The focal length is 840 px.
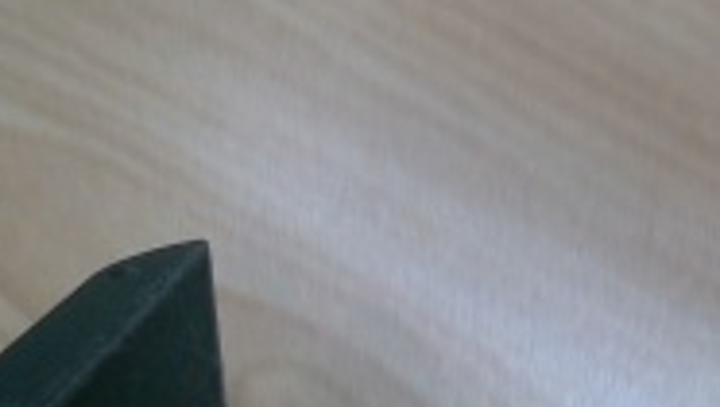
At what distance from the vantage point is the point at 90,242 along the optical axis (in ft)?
0.47

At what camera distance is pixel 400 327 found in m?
0.13

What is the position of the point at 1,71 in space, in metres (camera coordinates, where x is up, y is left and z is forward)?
(0.023, 0.062, 0.160)

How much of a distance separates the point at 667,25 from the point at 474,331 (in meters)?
0.06

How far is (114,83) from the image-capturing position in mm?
155

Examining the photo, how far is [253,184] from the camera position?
142 millimetres

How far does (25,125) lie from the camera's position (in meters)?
0.15

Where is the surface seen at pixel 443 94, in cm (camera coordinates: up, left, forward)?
(1.8, -1.4, 14.2)

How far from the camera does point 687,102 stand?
0.436ft

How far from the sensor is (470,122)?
139 mm

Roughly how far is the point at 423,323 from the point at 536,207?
0.03 metres

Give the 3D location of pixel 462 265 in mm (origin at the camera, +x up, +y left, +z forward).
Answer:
(-10, -16, 130)

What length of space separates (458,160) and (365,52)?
0.088 feet

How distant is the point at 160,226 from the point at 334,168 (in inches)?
1.16

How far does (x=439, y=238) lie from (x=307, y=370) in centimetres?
2.8

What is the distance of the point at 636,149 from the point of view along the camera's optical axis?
5.18 inches

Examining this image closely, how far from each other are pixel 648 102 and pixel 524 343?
0.05 m

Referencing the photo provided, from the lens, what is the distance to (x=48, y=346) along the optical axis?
0.257ft
